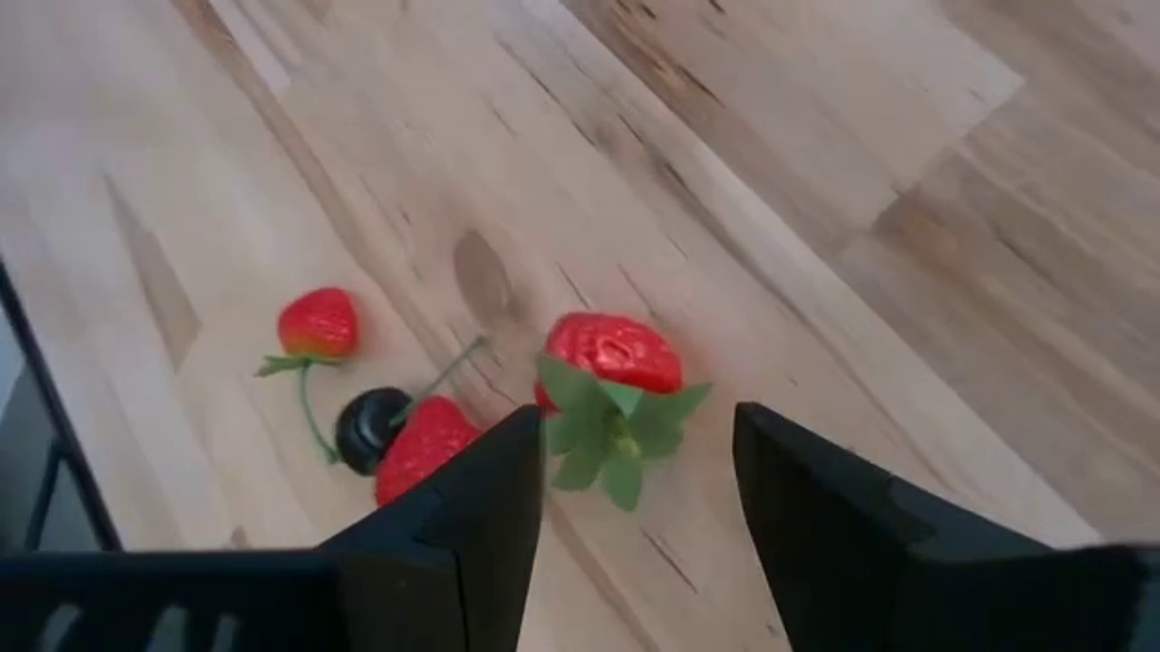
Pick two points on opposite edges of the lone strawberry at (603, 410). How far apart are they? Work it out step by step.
Physical span ≈ 3.9 cm
Edge pixels: (564, 490), (646, 326)
Span in pixels = sqrt((646 - 564)^2 + (490 - 326)^2) = 183 px
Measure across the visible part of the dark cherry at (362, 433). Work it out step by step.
Physical span ≈ 2.4 cm
Edge pixels: (344, 463), (391, 388)
Span in pixels = sqrt((391 - 344)^2 + (463 - 388)^2) = 89 px
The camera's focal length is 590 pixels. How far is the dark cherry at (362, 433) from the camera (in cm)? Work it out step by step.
Distance from the camera = focal length * physical span / span in pixels = 590 * 2.4 / 89 = 15.9 cm
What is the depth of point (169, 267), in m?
0.25
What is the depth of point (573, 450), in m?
0.12
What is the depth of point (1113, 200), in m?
0.10
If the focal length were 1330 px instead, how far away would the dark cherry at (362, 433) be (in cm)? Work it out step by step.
Distance from the camera = focal length * physical span / span in pixels = 1330 * 2.4 / 89 = 35.9 cm
